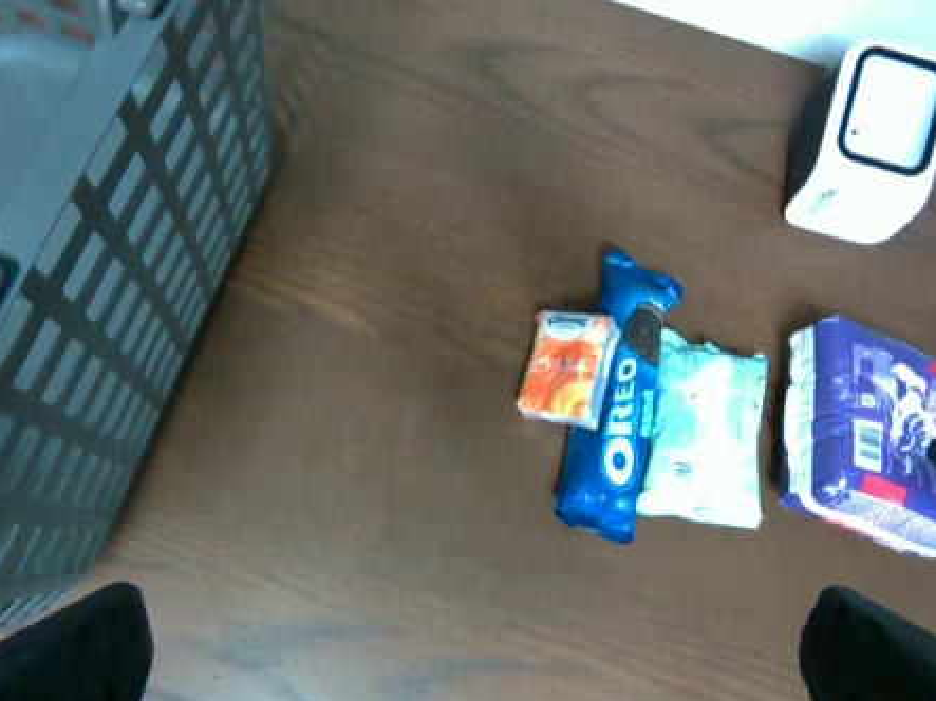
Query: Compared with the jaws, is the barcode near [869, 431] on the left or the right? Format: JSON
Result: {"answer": "right"}
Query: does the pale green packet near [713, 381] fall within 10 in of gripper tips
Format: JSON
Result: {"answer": false}
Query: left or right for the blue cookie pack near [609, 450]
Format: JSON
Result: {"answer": "right"}
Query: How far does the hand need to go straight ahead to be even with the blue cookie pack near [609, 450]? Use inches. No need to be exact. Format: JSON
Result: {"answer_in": 12}
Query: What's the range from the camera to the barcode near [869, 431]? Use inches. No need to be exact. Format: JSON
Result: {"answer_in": 17}
